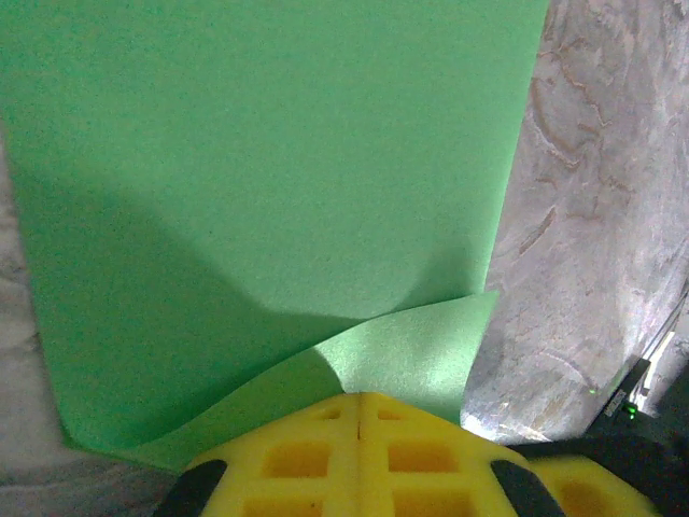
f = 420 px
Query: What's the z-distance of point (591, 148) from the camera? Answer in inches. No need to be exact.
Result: 6 in
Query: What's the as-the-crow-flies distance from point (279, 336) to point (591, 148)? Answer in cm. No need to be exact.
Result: 14 cm
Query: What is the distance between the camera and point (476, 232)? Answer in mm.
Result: 105 mm
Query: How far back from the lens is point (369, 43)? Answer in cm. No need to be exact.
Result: 7 cm
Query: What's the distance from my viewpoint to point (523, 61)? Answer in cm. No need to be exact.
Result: 10 cm
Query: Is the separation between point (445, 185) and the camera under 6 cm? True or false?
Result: false
